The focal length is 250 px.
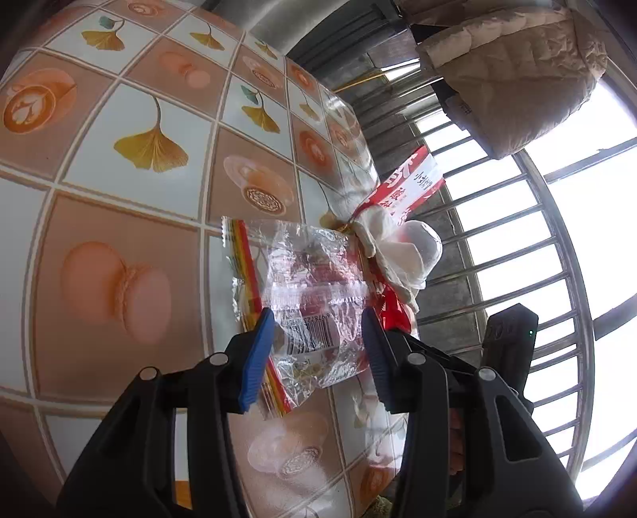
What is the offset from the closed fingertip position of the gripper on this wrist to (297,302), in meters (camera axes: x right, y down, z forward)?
(-0.015, -0.001, 0.036)

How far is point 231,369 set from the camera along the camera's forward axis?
0.075 meters

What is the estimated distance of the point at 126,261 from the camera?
9.0cm

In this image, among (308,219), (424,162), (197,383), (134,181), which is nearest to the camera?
(197,383)

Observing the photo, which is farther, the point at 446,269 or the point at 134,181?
the point at 446,269

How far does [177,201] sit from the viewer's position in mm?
124

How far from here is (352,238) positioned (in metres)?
0.267

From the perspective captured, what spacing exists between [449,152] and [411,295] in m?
1.064

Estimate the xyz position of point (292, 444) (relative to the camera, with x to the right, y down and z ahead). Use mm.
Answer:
(-18, 127, 126)

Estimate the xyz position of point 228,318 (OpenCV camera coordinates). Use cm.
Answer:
(-5.2, 3.7, 13.0)

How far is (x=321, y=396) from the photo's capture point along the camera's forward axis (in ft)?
0.536

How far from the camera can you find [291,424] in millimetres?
132

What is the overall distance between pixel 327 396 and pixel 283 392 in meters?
0.054

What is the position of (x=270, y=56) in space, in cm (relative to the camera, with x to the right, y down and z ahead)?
(-7.8, -31.7, 29.0)

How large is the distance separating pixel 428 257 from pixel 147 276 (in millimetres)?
279

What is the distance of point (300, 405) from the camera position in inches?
5.72

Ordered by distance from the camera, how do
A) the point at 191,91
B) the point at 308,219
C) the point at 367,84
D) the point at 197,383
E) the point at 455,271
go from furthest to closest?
1. the point at 367,84
2. the point at 455,271
3. the point at 308,219
4. the point at 191,91
5. the point at 197,383

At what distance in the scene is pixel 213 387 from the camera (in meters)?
0.063

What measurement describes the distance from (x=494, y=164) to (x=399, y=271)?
1.001 metres

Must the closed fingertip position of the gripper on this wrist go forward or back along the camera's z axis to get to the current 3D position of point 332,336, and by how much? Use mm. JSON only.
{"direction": "forward", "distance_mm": 46}

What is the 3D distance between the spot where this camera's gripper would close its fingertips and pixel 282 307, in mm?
35

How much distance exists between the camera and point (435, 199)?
41.38 inches

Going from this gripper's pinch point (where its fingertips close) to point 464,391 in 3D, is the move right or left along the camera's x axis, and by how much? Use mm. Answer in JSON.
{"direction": "right", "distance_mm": 51}

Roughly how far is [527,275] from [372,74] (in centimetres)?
122.0

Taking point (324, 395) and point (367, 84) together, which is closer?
point (324, 395)

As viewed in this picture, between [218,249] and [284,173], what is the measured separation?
0.114m

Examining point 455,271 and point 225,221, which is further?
point 455,271
